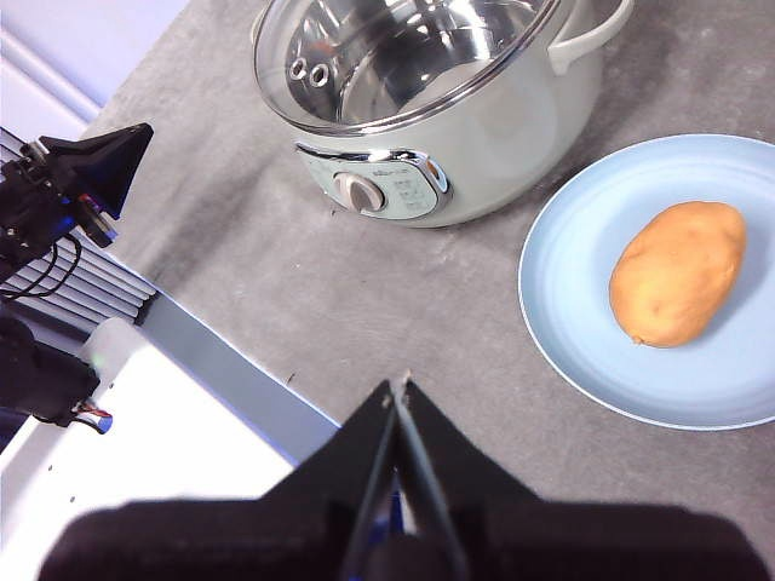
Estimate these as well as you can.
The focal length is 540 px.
What is the distance between the camera and the steamer, in inches? -> 13.5
How far does the potato extend at its longest, in inches? -> 3.7
